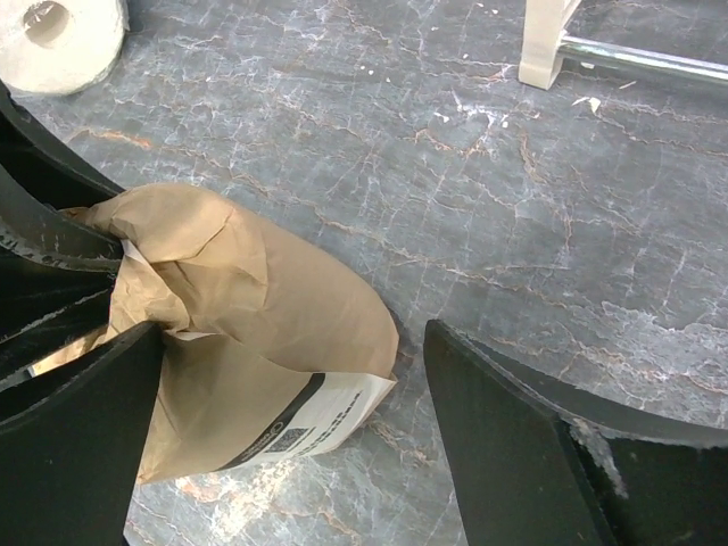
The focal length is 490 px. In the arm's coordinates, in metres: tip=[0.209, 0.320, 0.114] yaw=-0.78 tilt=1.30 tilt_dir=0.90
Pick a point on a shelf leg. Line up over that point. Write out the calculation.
Shelf leg: at (545, 47)
Where the gripper would land: (293, 331)
Gap right in the image ≈ 0.102 m
Gap up in the image ≈ 0.149 m
Image right, in the arm's axes = (cos(yaw), sin(yaw)) = (cos(-0.78), sin(-0.78)) = (0.711, -0.703)
Image up, in the arm's axes = (-sin(yaw), cos(yaw)) = (0.703, 0.711)
Move = gap right × image right + gap up × image up = 0.102 × (0.711, -0.703) + 0.149 × (0.703, 0.711) = (0.177, 0.034) m
Goal = tip + move = (0.209, 0.320) + (0.177, 0.034) = (0.386, 0.354) m
Length of the move = √(0.177² + 0.034²) = 0.180 m
Already lined up (within 0.02 m)? 0.180 ≥ 0.02, so no
